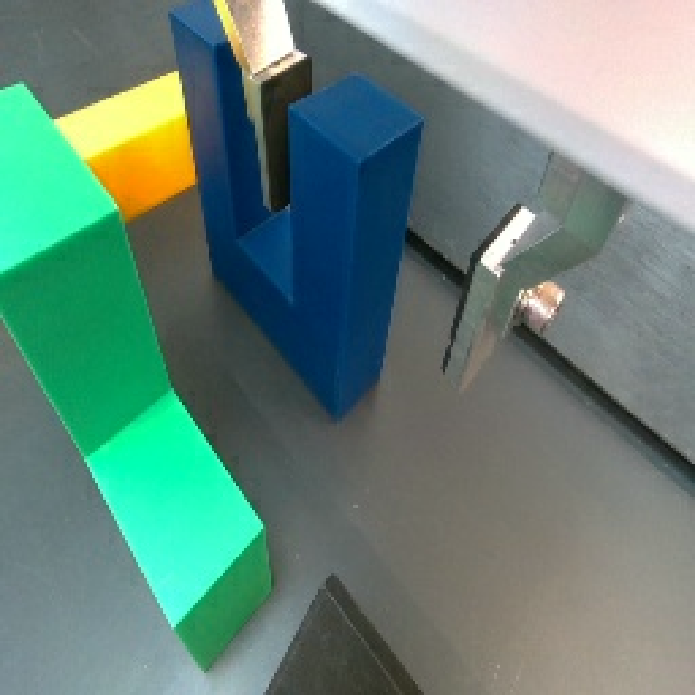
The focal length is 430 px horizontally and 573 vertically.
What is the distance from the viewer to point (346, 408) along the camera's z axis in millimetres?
194

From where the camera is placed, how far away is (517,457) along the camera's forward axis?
7.57 inches

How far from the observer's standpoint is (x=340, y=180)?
0.126 metres

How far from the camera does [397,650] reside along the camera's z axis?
151mm

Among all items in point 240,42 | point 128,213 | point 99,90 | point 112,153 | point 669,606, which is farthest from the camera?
point 99,90

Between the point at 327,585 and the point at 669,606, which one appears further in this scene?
the point at 669,606

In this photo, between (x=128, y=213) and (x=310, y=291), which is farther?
(x=128, y=213)

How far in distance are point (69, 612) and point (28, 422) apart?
0.231 ft

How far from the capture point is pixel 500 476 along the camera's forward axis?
0.613 feet

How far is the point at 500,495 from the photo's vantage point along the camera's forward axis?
0.599 feet

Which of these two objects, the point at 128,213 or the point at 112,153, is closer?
the point at 112,153

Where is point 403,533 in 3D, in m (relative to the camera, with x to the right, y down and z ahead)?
(0.026, 0.056, 0.172)

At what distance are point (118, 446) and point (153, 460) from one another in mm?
12

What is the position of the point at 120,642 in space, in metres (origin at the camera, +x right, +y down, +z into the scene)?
(-0.075, 0.076, 0.145)

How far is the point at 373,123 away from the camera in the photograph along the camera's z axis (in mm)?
128

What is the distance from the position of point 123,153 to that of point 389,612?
22.0cm

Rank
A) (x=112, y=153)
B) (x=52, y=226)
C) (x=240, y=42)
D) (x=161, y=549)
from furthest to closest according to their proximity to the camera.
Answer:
(x=112, y=153) → (x=240, y=42) → (x=161, y=549) → (x=52, y=226)

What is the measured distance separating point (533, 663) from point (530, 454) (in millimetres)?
67

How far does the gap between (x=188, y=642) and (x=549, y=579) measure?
134 millimetres

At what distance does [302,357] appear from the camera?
19.3 cm

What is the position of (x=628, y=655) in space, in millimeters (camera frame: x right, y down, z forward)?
(106, 84, 155)

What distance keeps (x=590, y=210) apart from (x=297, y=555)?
131mm

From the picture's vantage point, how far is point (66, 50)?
274 mm
